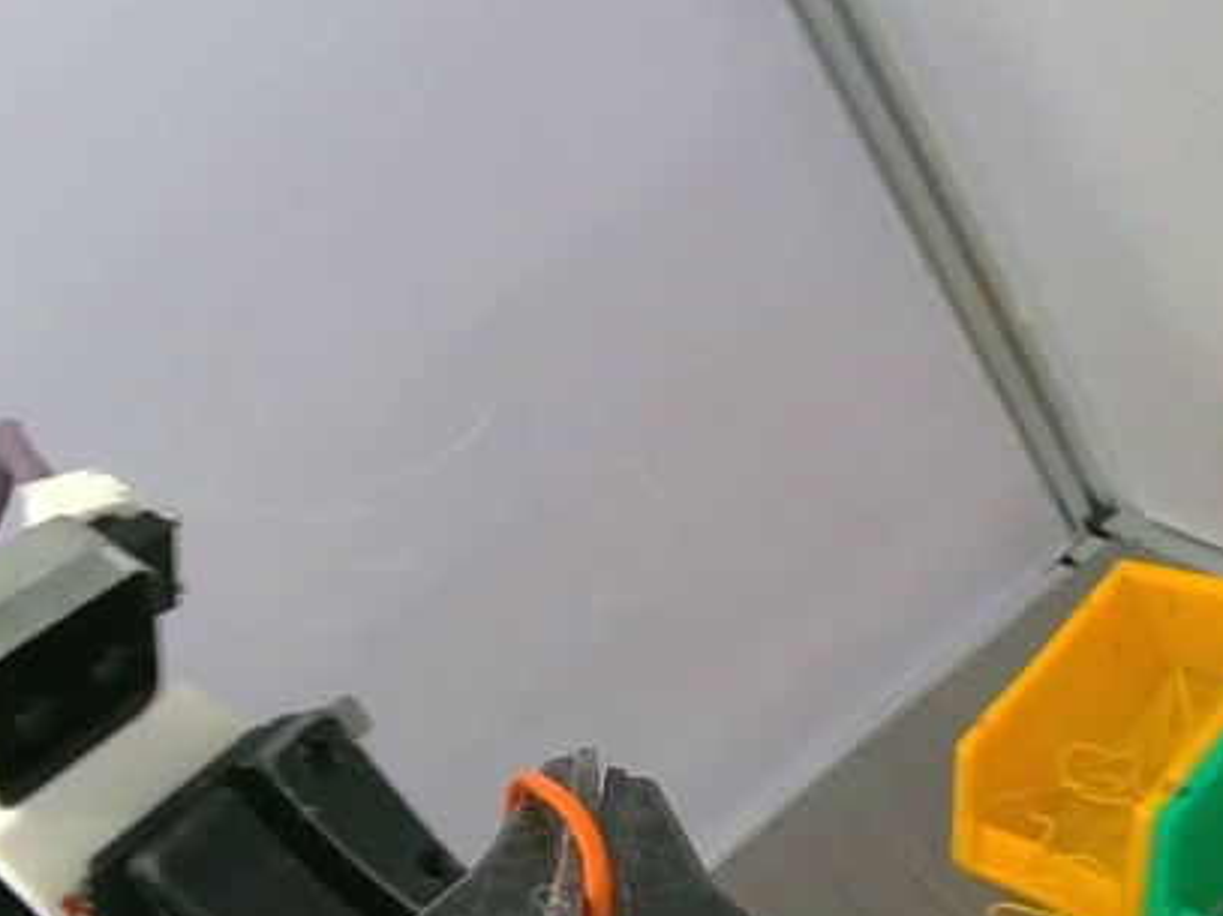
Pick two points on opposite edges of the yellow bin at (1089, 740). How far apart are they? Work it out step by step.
True size ≈ 18.6 cm
Edge pixels: (1020, 899), (1194, 573)
Size in the image = √((1194 − 1020)² + (899 − 573)²) = 370 px
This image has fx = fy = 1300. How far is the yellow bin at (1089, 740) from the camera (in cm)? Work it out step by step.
Depth = focal length × true size ÷ size in the image = 1300 × 18.6 ÷ 370 = 65.4 cm
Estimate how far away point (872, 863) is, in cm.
75.2
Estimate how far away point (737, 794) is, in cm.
90.6
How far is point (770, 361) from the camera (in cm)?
79.8
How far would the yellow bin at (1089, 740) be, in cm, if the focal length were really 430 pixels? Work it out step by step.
Depth = focal length × true size ÷ size in the image = 430 × 18.6 ÷ 370 = 21.6 cm
